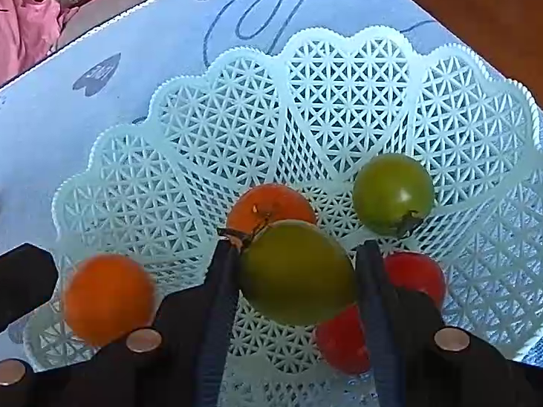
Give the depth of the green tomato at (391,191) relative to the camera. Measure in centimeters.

18.2

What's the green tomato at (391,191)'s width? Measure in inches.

1.4

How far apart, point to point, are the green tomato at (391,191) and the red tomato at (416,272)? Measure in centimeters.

3.8

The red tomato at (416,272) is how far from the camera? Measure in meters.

0.156

